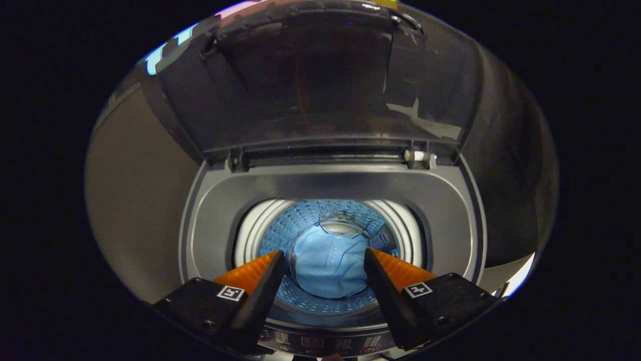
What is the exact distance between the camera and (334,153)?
186mm

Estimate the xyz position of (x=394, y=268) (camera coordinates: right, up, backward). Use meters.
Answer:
(0.054, -0.071, -0.103)

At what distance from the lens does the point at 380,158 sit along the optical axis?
0.581 ft

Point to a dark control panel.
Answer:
[325,344]

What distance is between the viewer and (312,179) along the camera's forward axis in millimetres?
184

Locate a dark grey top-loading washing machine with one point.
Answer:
(450, 210)

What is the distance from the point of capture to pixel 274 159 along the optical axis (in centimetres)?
19.7

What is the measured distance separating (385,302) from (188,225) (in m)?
0.238

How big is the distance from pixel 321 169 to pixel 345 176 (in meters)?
0.028

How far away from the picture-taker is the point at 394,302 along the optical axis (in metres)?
0.063

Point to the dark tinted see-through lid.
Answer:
[320, 85]

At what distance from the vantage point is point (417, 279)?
0.080m

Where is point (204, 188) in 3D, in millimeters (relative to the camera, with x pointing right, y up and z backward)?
(-167, -2, -184)

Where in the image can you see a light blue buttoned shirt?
(328, 265)

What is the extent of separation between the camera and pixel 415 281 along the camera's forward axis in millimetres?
79

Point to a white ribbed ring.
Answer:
(248,231)

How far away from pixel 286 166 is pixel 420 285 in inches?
7.14

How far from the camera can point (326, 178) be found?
0.593 ft
